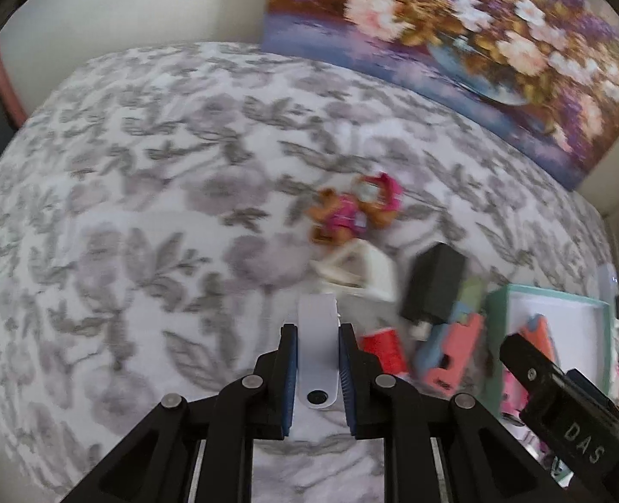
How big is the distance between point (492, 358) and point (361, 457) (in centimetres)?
13.5

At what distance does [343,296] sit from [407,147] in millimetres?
180

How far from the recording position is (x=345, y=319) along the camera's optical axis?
18.3 cm

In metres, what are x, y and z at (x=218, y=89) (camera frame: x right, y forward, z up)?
(-0.113, 0.267, 0.202)

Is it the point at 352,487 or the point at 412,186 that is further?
the point at 412,186

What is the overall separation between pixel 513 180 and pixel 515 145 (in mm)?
96

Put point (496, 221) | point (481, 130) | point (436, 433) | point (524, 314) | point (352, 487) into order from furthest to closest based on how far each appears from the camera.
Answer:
point (481, 130) > point (496, 221) > point (524, 314) > point (352, 487) > point (436, 433)

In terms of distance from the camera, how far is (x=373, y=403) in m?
0.068

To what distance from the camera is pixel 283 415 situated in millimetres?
66

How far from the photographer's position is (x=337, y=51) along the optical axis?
29.2 cm

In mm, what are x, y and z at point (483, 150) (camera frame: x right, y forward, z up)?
(234, 281, 141)

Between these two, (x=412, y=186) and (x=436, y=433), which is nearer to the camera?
(x=436, y=433)

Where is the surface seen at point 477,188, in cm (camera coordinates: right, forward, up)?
(18.9, 24.9, 7.4)

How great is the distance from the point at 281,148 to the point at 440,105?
25.5 cm

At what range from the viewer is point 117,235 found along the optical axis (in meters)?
0.185

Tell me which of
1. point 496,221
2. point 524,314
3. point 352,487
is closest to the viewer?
point 352,487

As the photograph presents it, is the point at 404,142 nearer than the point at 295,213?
No

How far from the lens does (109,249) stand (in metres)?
0.180

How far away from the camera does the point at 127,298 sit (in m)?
0.168

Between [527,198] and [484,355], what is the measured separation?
0.232 m

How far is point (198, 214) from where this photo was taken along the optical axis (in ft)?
0.659

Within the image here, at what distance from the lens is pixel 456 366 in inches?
6.18

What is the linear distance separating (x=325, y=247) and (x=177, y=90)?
11.20 inches
